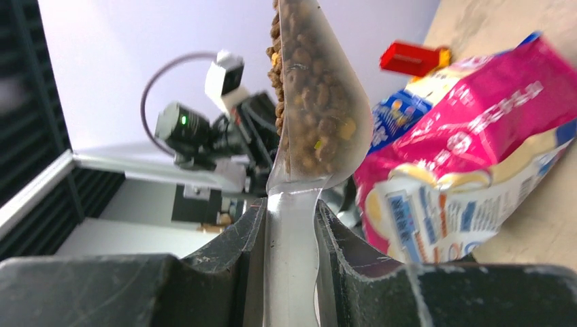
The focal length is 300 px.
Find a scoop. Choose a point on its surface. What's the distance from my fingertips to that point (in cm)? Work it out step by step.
Where the fingertips would meet: pixel (290, 220), depth: about 14.8 cm
Scoop: pixel (327, 122), depth: about 11.6 cm
Forward = object depth - fingertip depth = 11.6 - 14.8 = -3.2 cm
Right of the fingertips: about 1.5 cm
Down from the fingertips: about -4.4 cm
Straight-line distance = sqrt(forward^2 + right^2 + down^2) = sqrt((-3.2)^2 + 1.5^2 + (-4.4)^2) = 5.6 cm
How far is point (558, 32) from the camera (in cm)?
37.9
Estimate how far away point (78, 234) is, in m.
2.836
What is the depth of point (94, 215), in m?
3.126
